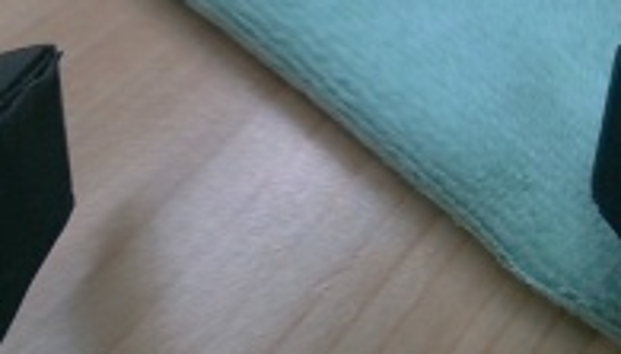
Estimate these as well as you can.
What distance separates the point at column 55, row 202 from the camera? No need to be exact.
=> Approx. 0.10 meters.
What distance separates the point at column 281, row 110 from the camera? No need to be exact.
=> Approx. 0.13 meters.
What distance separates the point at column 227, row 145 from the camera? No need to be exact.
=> Approx. 0.13 meters.
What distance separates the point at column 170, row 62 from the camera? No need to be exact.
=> Approx. 0.13 meters.
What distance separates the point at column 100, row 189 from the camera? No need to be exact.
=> Approx. 0.12 meters.
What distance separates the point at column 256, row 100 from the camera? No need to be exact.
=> Approx. 0.13 meters.
